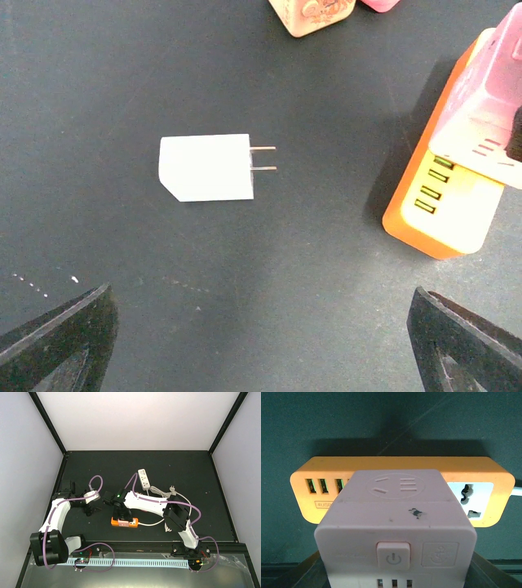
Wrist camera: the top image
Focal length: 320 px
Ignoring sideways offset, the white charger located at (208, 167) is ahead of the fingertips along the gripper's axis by 9.5 cm.
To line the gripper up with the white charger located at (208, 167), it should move 3.2 cm left and 1.0 cm up.
